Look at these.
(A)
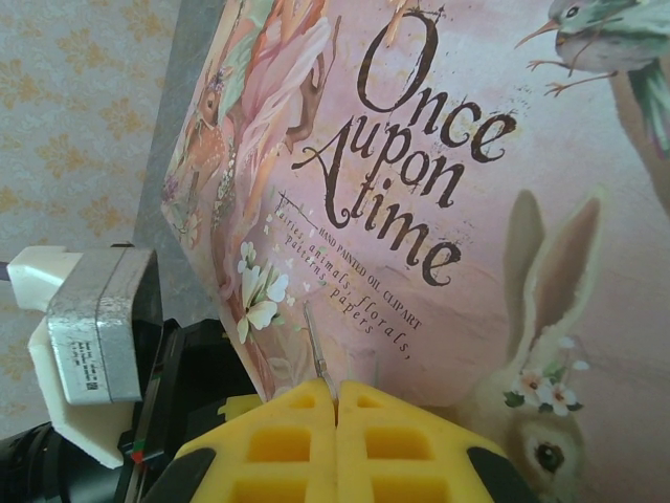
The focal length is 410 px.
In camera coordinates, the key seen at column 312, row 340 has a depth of 4.6in.
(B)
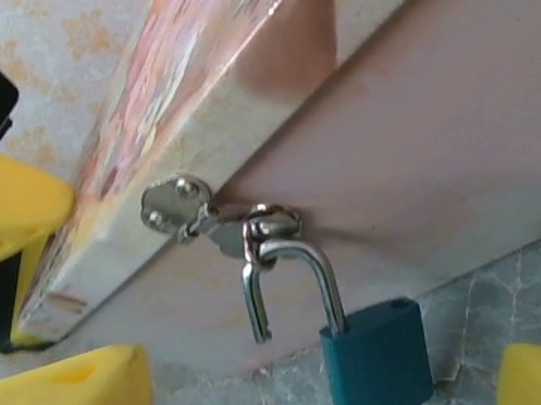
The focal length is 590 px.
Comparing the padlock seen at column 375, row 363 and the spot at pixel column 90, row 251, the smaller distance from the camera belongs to the padlock seen at column 375, row 363.
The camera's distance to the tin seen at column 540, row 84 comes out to 3.7in.
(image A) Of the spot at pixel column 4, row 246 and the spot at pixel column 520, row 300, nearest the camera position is the spot at pixel column 520, row 300.
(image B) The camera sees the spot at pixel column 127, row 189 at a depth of 5.2in.
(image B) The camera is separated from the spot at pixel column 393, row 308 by 5.4in.
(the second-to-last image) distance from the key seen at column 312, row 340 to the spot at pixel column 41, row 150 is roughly 23.0in
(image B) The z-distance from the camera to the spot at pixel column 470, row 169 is 4.5in.
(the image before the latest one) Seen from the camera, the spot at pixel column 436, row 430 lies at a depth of 2.7in.
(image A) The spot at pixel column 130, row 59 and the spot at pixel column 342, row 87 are 23.0in apart.
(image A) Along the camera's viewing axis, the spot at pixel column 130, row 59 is 22.6in out.
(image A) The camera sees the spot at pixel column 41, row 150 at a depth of 20.9in.
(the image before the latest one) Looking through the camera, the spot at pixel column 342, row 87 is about 4.8in away.
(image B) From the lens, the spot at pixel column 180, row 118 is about 4.4in away.
